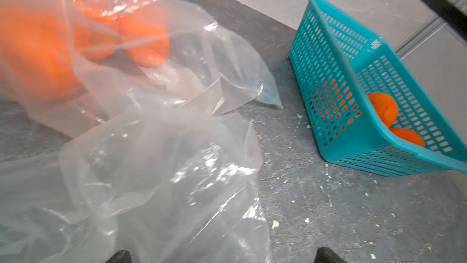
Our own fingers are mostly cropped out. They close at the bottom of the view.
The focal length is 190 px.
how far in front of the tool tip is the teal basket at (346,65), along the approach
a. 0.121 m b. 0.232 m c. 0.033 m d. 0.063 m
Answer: b
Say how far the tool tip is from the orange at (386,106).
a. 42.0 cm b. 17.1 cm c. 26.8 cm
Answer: a
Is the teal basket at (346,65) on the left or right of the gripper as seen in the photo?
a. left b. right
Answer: b
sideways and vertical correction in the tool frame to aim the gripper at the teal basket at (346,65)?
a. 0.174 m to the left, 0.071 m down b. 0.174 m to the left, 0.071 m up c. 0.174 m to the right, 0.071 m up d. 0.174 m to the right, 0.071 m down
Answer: c
